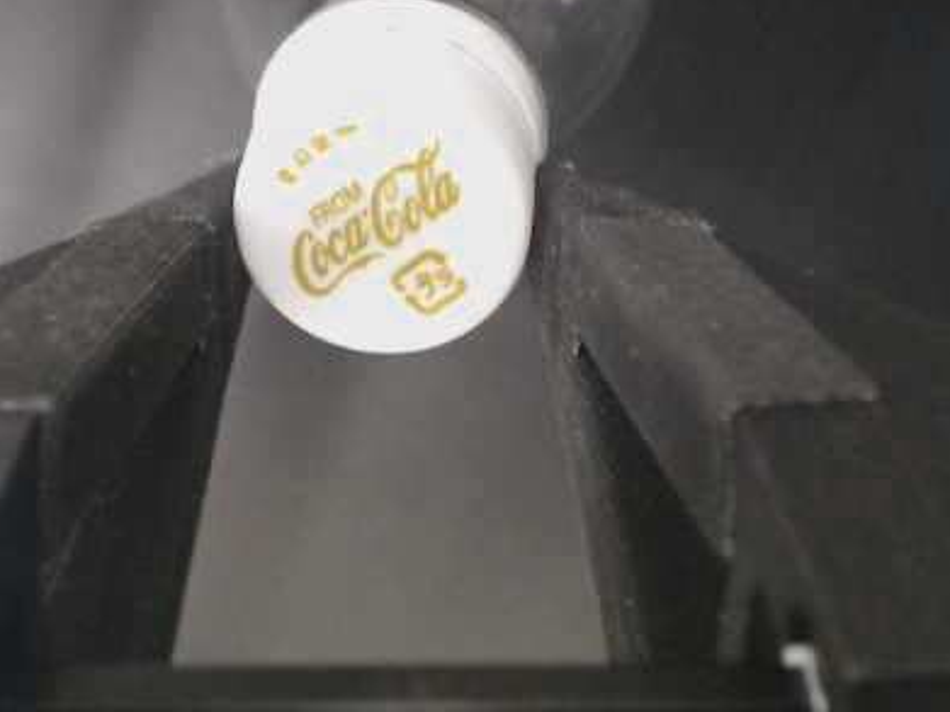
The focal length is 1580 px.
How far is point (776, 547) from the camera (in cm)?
8.4
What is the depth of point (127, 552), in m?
0.120
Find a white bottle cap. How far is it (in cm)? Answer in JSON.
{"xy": [387, 202], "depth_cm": 14.0}
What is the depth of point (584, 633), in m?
0.387
